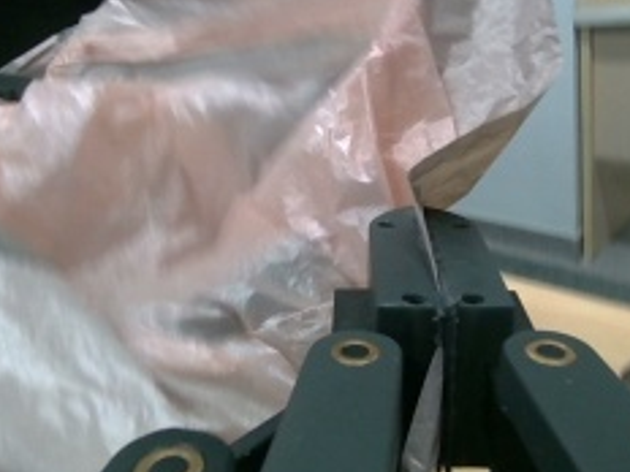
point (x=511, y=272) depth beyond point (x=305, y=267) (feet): 5
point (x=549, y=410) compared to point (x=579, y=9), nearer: point (x=549, y=410)
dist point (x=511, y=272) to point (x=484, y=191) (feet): 1
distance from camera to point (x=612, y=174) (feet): 5
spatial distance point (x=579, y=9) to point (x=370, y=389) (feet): 5
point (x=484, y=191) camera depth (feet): 6
